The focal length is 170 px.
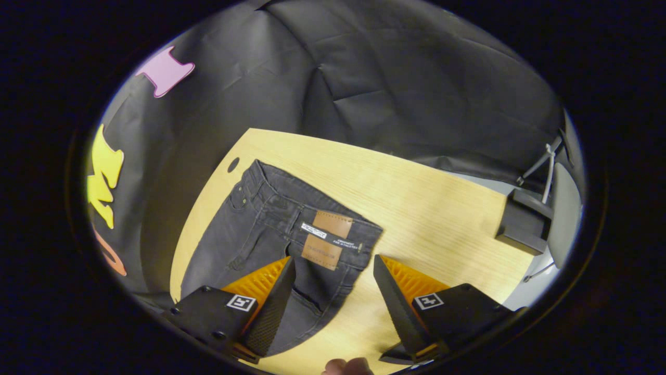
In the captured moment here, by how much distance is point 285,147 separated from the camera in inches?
12.93

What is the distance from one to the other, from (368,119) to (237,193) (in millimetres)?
775

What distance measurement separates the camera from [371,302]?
0.132 m

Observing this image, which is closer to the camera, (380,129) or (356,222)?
(356,222)

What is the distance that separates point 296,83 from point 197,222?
29.95 inches

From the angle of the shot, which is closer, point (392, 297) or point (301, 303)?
point (392, 297)

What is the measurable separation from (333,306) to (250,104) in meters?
0.762

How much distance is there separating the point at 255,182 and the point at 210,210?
0.205 metres

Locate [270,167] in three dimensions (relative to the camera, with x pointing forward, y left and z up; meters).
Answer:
(0.308, 0.126, 0.054)

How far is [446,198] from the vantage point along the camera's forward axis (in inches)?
5.95

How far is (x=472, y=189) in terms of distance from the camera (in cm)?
13.9

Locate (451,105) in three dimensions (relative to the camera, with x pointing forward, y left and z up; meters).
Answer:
(0.529, -0.537, 0.447)

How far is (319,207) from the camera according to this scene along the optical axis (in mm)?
207

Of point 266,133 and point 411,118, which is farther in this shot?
point 411,118

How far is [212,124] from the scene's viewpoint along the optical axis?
46.2 cm

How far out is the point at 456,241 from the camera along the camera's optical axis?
0.126 m

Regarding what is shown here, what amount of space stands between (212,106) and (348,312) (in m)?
0.760

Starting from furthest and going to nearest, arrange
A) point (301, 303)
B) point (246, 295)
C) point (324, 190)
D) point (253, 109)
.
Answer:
1. point (253, 109)
2. point (324, 190)
3. point (301, 303)
4. point (246, 295)

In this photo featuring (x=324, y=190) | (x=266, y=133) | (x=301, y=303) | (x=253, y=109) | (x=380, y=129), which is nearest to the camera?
(x=301, y=303)

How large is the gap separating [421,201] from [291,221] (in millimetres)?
158

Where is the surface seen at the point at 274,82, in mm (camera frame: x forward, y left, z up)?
(552, 264, 545)

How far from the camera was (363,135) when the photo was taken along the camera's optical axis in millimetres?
938

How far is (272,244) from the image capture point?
20.8 centimetres
